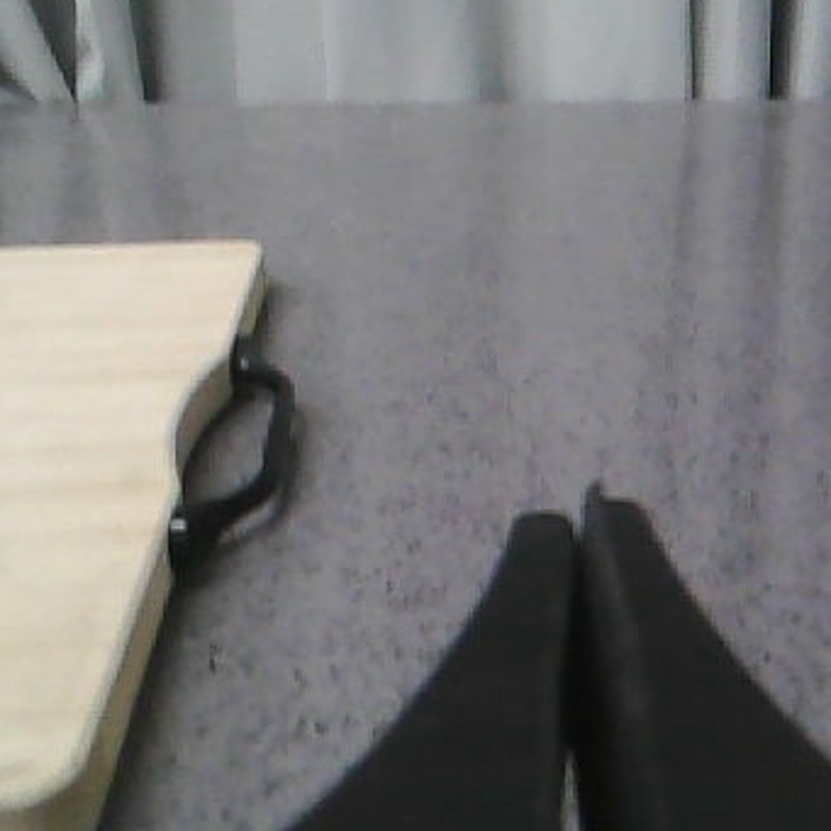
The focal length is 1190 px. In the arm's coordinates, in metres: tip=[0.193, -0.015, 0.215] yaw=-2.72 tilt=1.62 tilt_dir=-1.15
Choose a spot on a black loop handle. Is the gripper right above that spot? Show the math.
Black loop handle: at (237, 456)
Where the gripper would land: below the image
Error right in the image ≈ -0.101 m
Error up in the image ≈ 0.207 m
Image right, in the arm's axes = (cos(yaw), sin(yaw)) = (cos(-2.72), sin(-2.72)) = (-0.912, -0.409)
Image up, in the arm's axes = (-sin(yaw), cos(yaw)) = (0.409, -0.912)
Move = error right · image right + error up · image up = -0.101 · (-0.912, -0.409) + 0.207 · (0.409, -0.912) = (0.177, -0.147) m
Goal = tip + move = (0.193, -0.015) + (0.177, -0.147) = (0.370, -0.162) m
Length of the move = √(0.177² + (-0.147)²) = 0.230 m
Lined up (within 0.02 m)? 0.230 ≥ 0.02, so no
